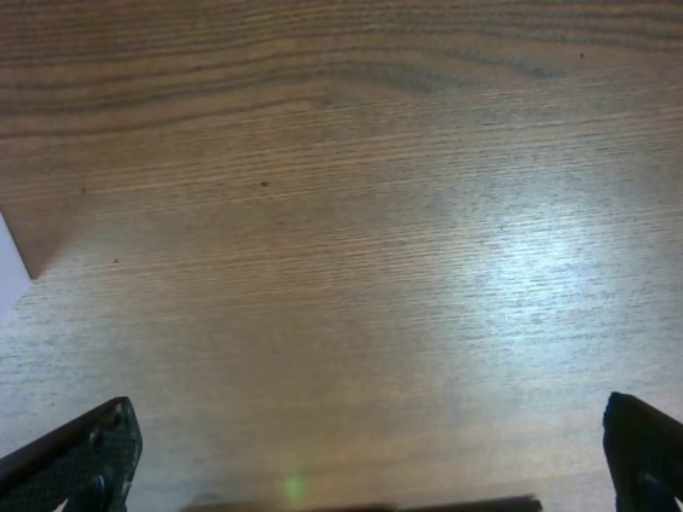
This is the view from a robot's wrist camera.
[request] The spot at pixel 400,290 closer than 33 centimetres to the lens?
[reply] Yes.
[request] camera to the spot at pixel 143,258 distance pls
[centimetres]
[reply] The depth is 23.9 centimetres.
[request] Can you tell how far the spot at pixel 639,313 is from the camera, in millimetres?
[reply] Close to 258 millimetres.
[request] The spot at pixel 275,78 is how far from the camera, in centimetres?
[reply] Maybe 19.4 centimetres.
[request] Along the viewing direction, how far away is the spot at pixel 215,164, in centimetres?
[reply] Looks like 21.3 centimetres.
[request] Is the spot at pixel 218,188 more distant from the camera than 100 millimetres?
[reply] Yes.
